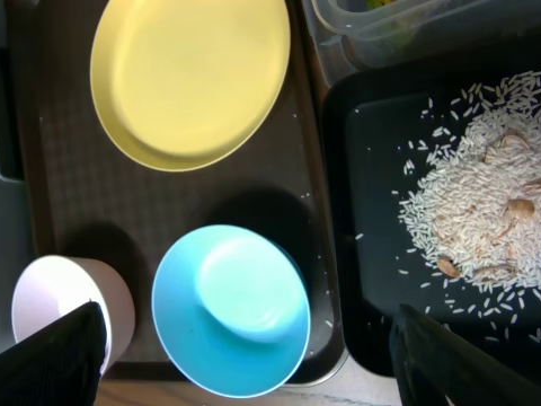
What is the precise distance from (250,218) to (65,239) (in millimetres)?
203

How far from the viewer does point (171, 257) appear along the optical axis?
0.877 feet

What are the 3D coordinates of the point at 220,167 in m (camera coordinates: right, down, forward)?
(-0.042, -0.029, 0.300)

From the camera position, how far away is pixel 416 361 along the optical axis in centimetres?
9.0

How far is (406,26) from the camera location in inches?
7.19

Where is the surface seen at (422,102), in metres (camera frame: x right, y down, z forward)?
(0.101, -0.068, 0.253)

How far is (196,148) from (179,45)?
9.0 cm

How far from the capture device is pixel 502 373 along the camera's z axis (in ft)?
0.212

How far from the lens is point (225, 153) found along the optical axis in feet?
0.923

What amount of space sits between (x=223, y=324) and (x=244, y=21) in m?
0.242

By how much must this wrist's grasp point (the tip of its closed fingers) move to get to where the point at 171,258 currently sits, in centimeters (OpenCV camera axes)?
(-6.7, 0.7, 17.3)

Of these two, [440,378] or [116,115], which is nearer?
[440,378]

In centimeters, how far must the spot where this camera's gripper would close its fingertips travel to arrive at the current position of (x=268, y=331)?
20.1

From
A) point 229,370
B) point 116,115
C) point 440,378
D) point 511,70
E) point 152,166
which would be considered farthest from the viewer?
point 116,115

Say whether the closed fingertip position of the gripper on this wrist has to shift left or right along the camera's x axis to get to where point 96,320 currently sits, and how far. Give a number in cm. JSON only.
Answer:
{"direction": "left", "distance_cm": 4.0}

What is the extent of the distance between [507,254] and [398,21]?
156mm

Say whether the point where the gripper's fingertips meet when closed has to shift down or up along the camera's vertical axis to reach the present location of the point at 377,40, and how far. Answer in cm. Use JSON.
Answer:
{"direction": "up", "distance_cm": 12.8}

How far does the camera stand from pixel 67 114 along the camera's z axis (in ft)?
1.153

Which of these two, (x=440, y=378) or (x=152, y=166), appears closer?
(x=440, y=378)

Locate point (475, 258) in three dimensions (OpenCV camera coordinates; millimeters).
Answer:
(130, 36, 243)

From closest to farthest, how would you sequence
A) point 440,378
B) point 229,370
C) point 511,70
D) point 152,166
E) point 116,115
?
point 440,378 < point 511,70 < point 229,370 < point 152,166 < point 116,115

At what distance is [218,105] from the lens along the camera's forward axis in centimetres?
29.6

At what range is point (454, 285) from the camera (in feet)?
0.817

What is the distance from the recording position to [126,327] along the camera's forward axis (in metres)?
0.312

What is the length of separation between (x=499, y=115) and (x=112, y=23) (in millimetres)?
312

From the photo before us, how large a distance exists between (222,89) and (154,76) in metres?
0.069
